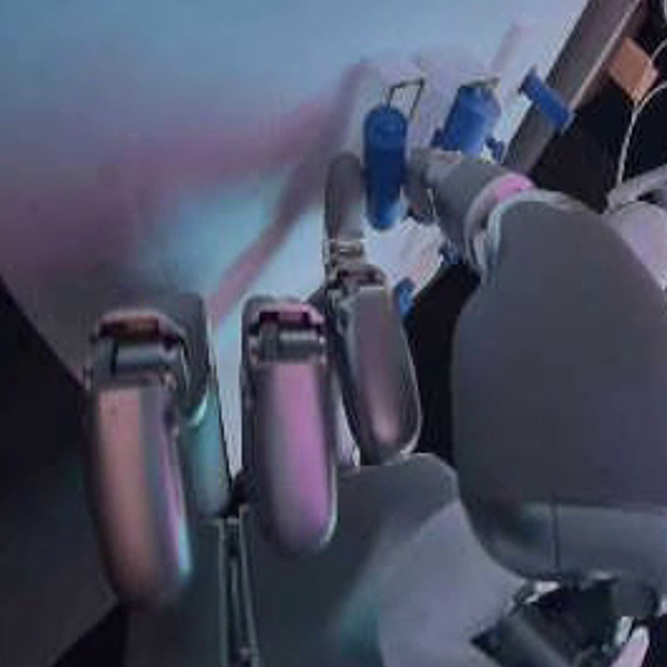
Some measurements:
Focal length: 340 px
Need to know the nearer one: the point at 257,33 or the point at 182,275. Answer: point at 257,33
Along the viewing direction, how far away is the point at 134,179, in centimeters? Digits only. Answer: 7.5
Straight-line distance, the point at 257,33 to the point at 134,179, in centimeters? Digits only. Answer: 4.2
